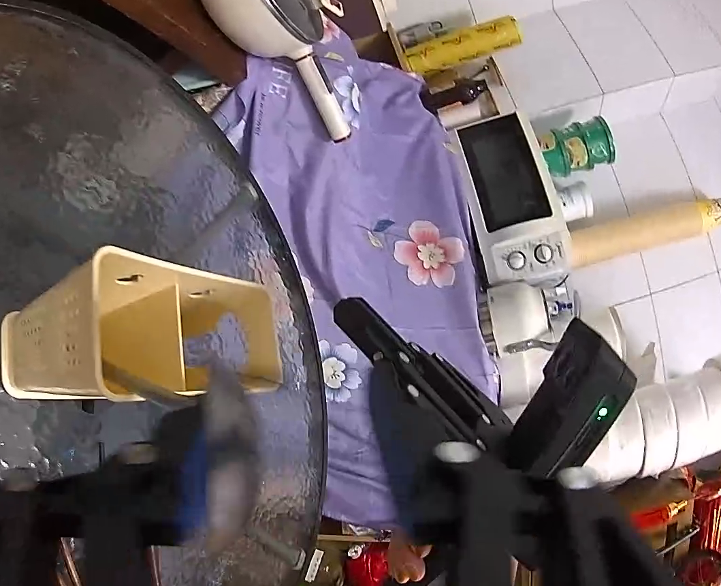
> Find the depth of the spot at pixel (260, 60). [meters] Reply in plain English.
The distance between the lens and the spot at pixel (260, 60) is 0.674 meters.
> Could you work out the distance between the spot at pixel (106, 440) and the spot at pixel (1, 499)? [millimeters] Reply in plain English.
The spot at pixel (106, 440) and the spot at pixel (1, 499) sit about 280 millimeters from each other.
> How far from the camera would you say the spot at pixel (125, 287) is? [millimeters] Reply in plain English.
The camera is separated from the spot at pixel (125, 287) by 219 millimeters.
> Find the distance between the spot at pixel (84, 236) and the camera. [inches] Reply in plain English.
From the viewpoint of this photo, the spot at pixel (84, 236) is 12.3 inches away.
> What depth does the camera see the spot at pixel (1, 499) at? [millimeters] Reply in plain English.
The spot at pixel (1, 499) lies at roughly 58 millimeters from the camera.
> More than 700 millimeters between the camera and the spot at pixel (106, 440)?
no
